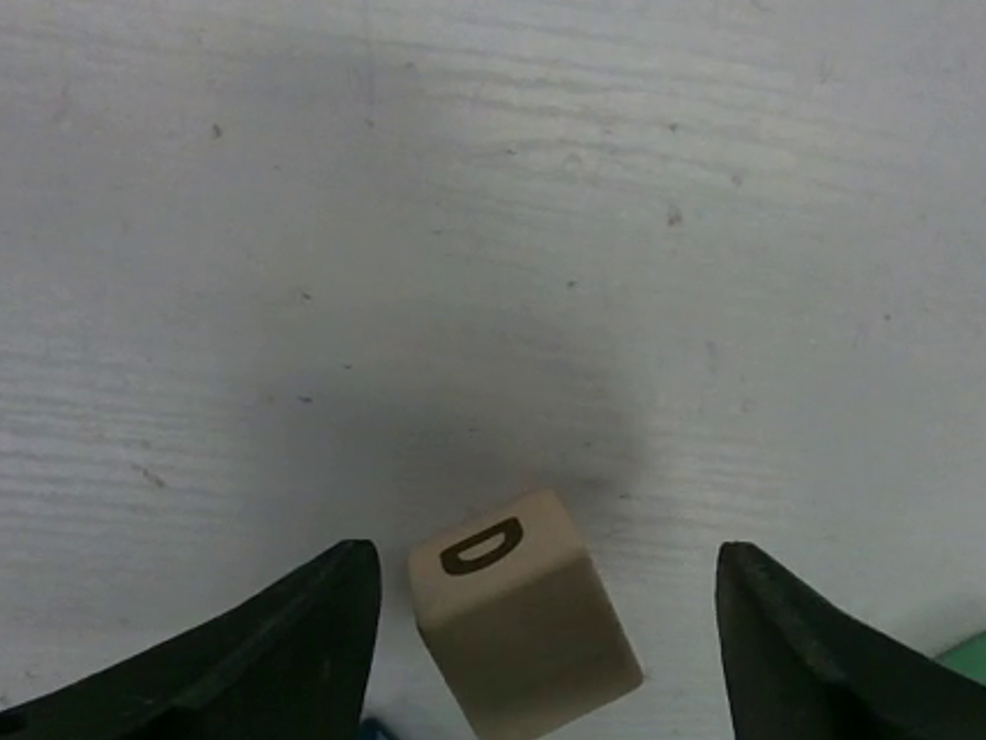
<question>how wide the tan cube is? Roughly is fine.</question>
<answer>3 centimetres</answer>
